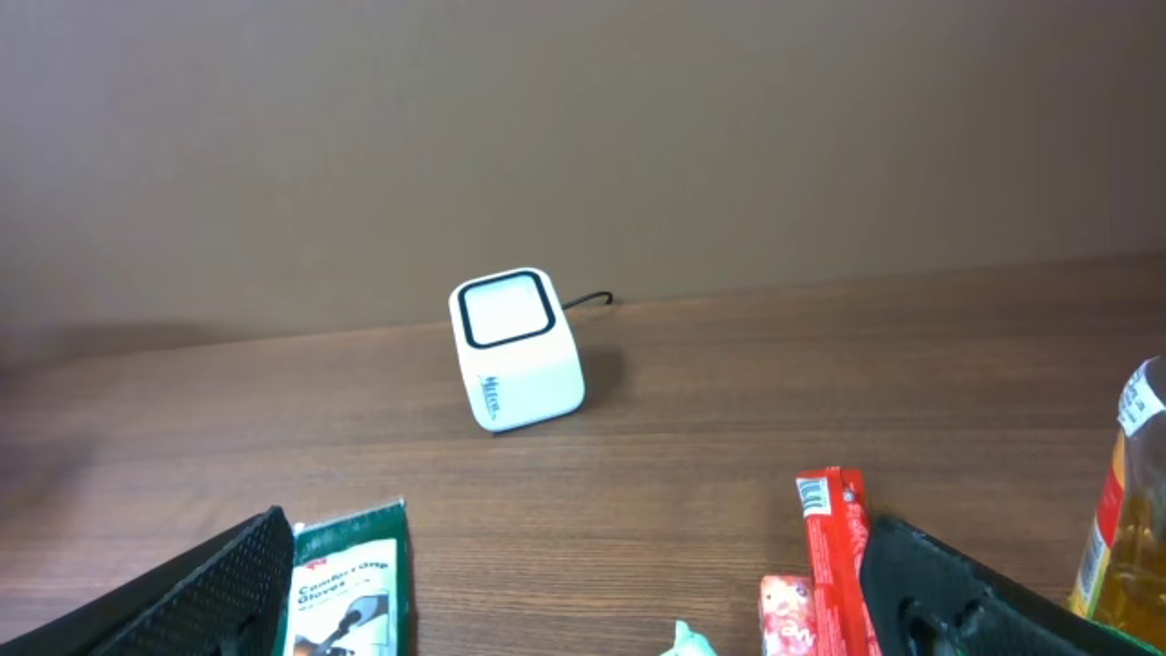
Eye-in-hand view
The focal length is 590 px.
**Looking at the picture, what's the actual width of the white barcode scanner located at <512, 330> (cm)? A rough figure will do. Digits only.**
9

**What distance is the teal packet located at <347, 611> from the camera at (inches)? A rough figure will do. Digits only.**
13

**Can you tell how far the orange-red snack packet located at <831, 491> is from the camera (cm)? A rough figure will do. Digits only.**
30

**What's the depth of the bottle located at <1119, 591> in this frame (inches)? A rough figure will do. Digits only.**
8

